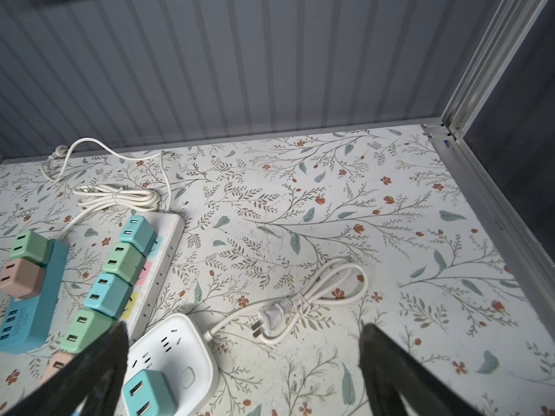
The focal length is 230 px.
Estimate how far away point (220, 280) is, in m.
0.348
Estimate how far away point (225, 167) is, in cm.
49.3
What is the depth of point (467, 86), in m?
0.437
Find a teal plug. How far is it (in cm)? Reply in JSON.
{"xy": [107, 298], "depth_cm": 28.6}
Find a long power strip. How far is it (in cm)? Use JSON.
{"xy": [167, 223], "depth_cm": 38.9}
